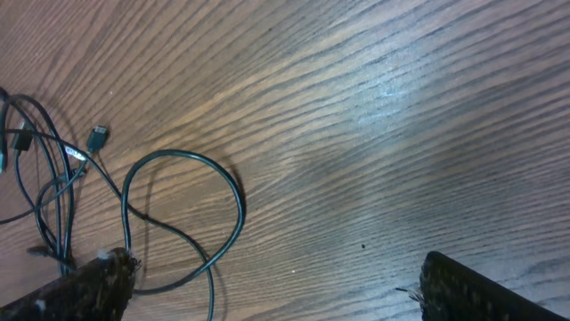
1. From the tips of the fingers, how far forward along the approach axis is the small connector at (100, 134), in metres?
0.18 m
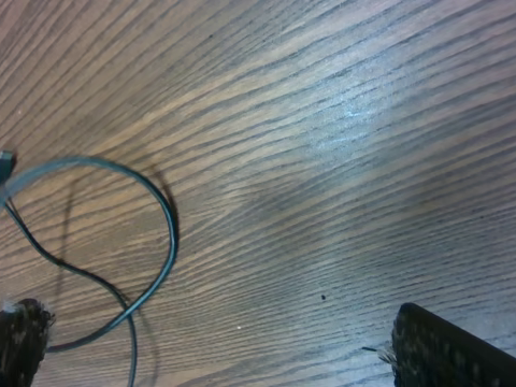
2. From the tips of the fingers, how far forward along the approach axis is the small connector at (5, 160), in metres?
0.18 m
